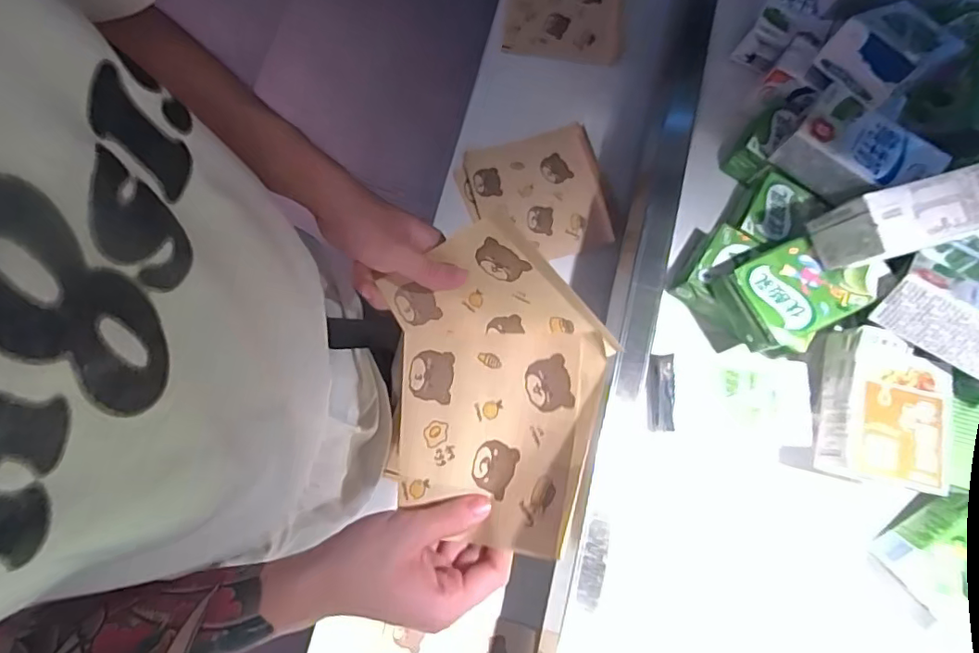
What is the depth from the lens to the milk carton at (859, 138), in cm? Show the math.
Opposite edges: (822, 93), (942, 172)
Physical size across the line of sight ≈ 11.9 cm
Apparent size = sqrt((942 - 822)^2 + (172 - 93)^2) = 144 px
Focal length ≈ 540 px
Distance from the camera = focal length * physical size / apparent size = 540 * 11.9 / 144 = 44.6 cm
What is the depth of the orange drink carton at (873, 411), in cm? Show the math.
Opposite edges: (879, 329), (879, 484)
Physical size across the line of sight ≈ 11.3 cm
Apparent size = 484 - 329 = 155 px
Distance from the camera = focal length * physical size / apparent size = 540 * 11.3 / 155 = 39.4 cm
